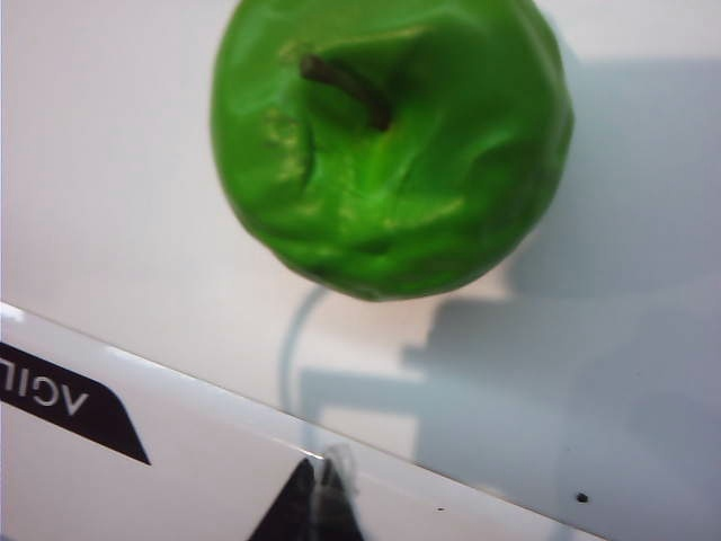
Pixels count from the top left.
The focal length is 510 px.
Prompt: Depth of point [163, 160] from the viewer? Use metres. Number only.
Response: 0.180

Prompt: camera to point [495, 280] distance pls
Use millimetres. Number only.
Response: 159

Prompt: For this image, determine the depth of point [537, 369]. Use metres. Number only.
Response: 0.161

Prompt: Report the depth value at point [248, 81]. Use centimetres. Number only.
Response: 9.6

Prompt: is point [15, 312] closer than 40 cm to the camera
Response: Yes.

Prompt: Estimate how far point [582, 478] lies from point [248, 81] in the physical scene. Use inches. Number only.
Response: 6.0

